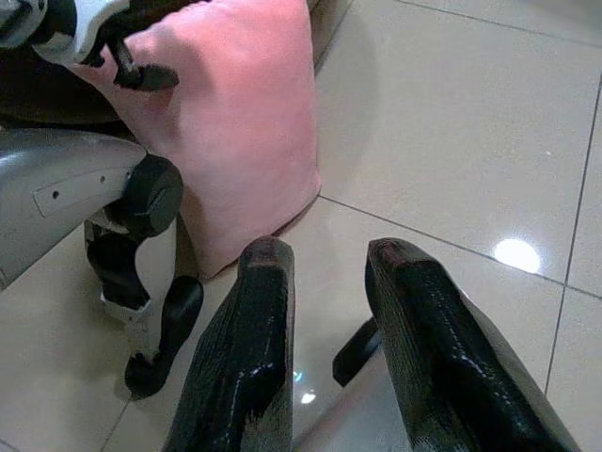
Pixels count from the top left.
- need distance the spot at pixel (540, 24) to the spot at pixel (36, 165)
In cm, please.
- Looks like 98.9 cm.
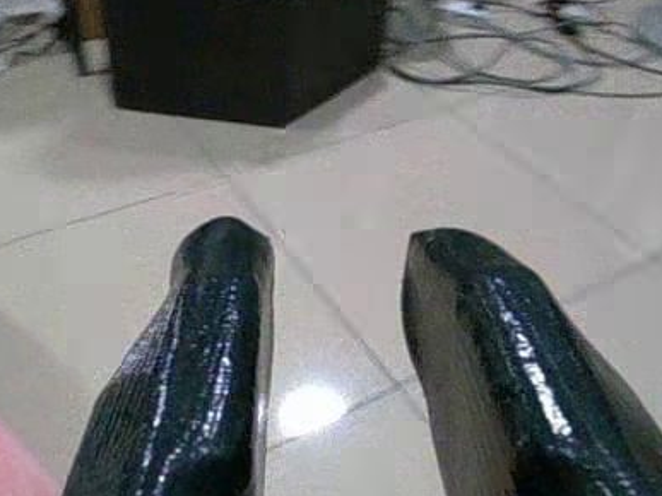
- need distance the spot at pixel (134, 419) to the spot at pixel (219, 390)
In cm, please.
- Looks like 0.8 cm.
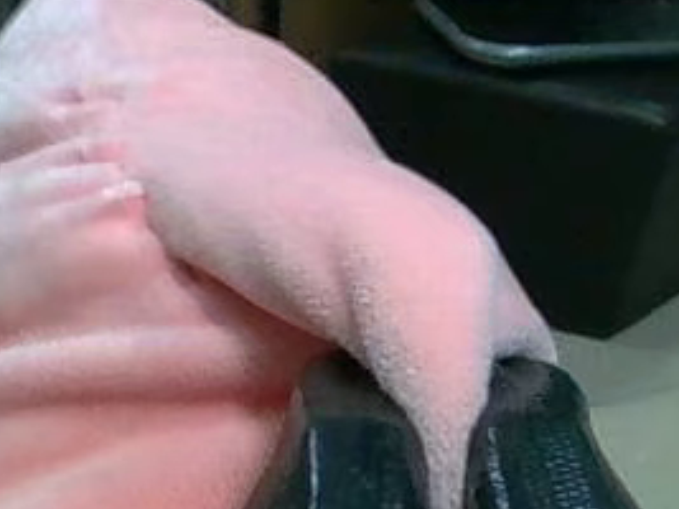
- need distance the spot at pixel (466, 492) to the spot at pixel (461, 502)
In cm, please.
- Looks like 0.1 cm.
